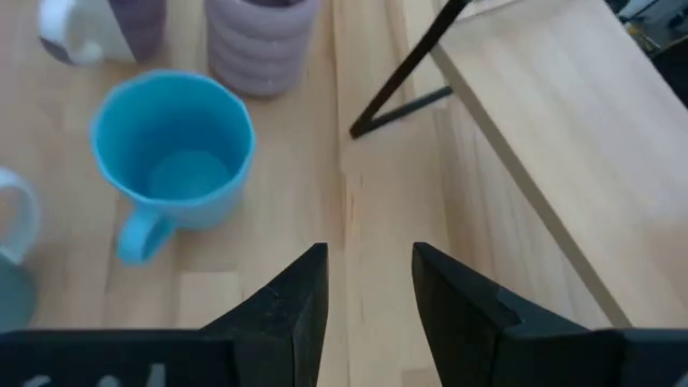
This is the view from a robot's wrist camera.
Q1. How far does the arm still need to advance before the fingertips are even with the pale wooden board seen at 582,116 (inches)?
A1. I'd say 6.0 inches.

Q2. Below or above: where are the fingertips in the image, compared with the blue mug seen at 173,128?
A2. The fingertips appear below the blue mug seen at 173,128 in the image.

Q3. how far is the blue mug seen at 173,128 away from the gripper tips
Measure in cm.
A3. 21.5 centimetres.

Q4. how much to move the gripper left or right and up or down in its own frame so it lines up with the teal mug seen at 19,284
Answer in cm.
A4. Move 21.6 centimetres left and 7.5 centimetres down.

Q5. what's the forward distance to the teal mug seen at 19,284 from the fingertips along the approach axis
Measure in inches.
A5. 3.6 inches along the approach axis.

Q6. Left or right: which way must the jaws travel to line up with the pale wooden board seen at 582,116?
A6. Going by the photo, right.

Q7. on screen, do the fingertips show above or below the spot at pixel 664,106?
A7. In the photo, the fingertips are below the spot at pixel 664,106.

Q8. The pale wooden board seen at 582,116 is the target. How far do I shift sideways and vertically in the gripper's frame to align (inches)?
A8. Go 6.3 inches right and 0.9 inches up.

